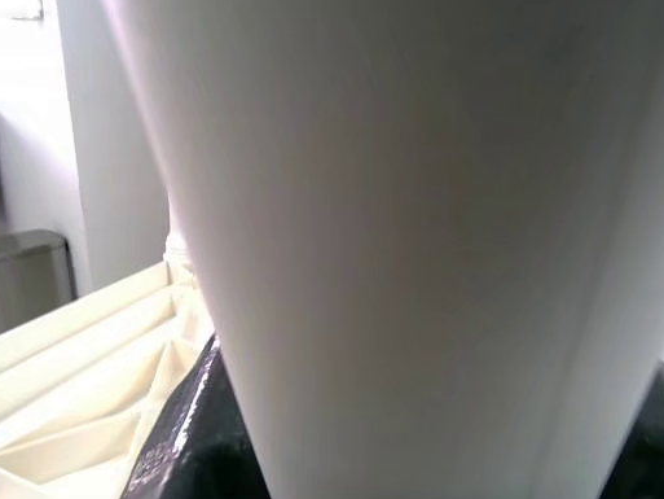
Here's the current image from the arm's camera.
Between the surface at x=45, y=402 and the surface at x=572, y=167, the one more in the foreground is the surface at x=572, y=167.
Of the surface at x=40, y=411 and the surface at x=293, y=270, the camera is closer to the surface at x=293, y=270.
The photo places the surface at x=246, y=208 at a depth of 5 centimeters.
The real-world distance between the surface at x=572, y=167 and the surface at x=40, y=411 is approximately 48 centimeters.
The Euclidean distance from the surface at x=561, y=292 to the surface at x=660, y=233 measures 1 centimeter.
The camera sees the surface at x=660, y=233 at a depth of 5 centimeters.
The surface at x=561, y=292 appears at a camera distance of 5 centimeters.
The direct distance between the surface at x=293, y=270 and the surface at x=45, y=402 works out to 47 centimeters.
